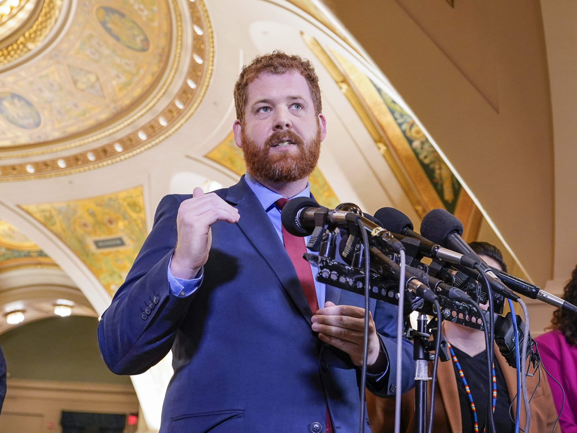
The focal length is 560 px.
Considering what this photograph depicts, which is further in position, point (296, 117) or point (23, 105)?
point (23, 105)

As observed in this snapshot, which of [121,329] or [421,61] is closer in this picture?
[121,329]

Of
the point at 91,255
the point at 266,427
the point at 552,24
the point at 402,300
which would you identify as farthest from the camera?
the point at 91,255

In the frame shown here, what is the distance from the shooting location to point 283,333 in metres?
1.38

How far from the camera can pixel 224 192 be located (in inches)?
69.1

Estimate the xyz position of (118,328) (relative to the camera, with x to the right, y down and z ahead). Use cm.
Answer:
(-41, 27, 136)

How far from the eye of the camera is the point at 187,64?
7.40 m

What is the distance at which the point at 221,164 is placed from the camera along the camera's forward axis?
8.45 metres

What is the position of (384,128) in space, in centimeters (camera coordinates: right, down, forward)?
(109, -99, 638)

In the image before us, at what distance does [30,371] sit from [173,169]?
905 cm

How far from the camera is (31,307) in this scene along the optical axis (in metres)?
13.7

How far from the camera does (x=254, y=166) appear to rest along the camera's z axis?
65.9 inches

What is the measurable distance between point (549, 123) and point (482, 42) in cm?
71

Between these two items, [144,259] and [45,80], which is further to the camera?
[45,80]

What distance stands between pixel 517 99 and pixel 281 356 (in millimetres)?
3121

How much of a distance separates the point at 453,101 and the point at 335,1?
3.61ft

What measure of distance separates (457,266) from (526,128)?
9.59 feet

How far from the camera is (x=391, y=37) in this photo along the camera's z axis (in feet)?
13.1

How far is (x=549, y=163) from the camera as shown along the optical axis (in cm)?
386

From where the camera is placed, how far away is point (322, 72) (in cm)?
618

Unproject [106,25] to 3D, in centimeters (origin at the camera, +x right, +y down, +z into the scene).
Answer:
(-253, -265, 781)

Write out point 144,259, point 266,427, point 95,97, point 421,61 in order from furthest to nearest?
point 95,97 > point 421,61 > point 144,259 > point 266,427

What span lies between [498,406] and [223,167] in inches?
252
